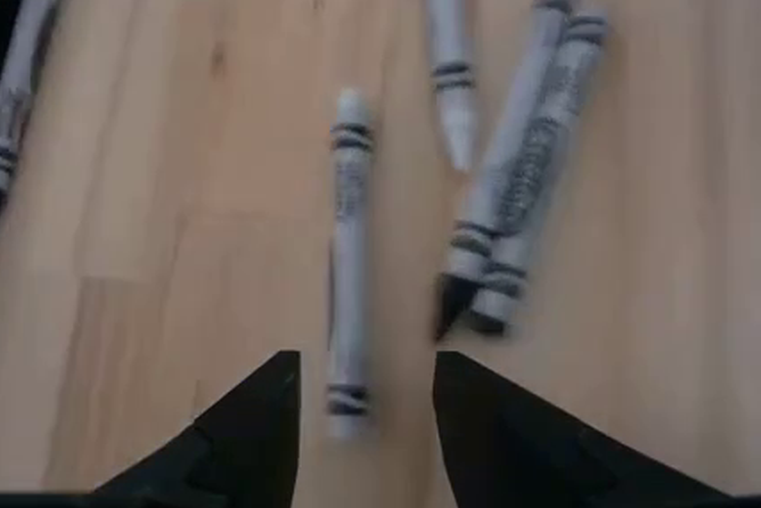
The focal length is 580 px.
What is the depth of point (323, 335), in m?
0.132
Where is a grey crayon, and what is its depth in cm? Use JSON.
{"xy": [539, 164], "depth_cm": 12.5}
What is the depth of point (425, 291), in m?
0.129
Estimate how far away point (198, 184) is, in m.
0.147
